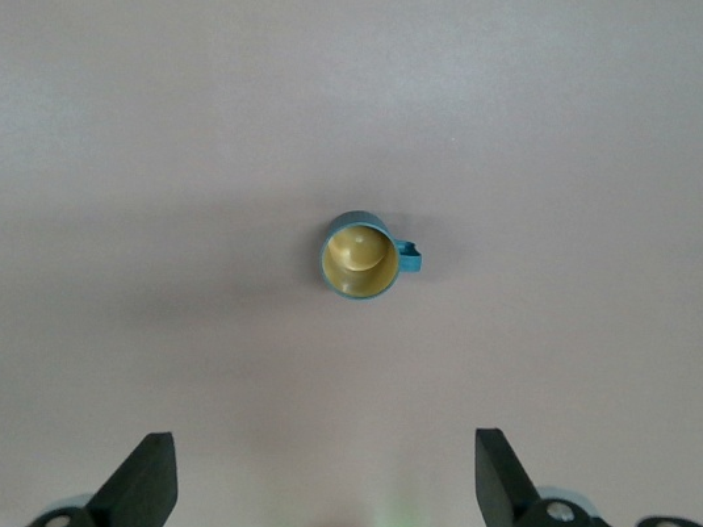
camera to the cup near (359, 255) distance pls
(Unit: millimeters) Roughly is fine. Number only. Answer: 598
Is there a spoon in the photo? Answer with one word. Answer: No
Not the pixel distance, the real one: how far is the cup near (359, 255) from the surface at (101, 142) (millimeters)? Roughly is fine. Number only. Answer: 322
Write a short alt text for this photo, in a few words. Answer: Blue mug with yellow interior on a plain surface
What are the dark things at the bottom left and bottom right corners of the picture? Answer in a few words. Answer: The gripper's black fingers
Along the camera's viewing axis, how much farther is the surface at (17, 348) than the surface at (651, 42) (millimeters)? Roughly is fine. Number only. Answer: 103
